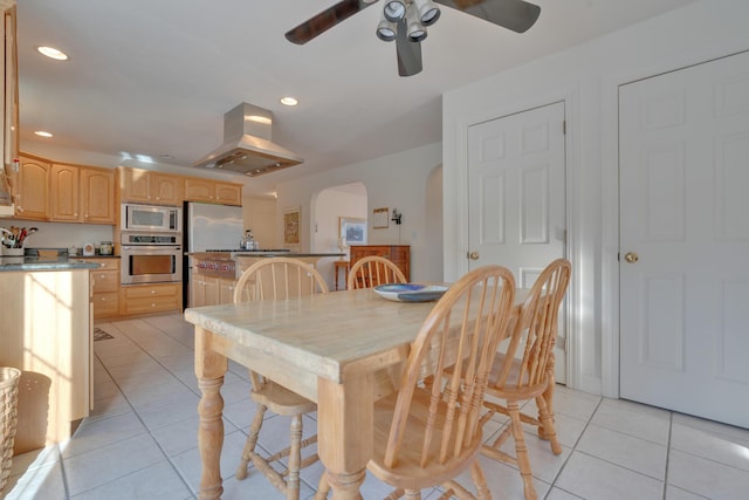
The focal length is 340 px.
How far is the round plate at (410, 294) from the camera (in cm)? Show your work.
Opposite edges: (373, 289), (447, 289)
True size ≈ 29.7 cm
Size in the image = 447 − 373 = 74 px
Depth = focal length × true size / size in the image = 340 × 29.7 / 74 = 136.5 cm
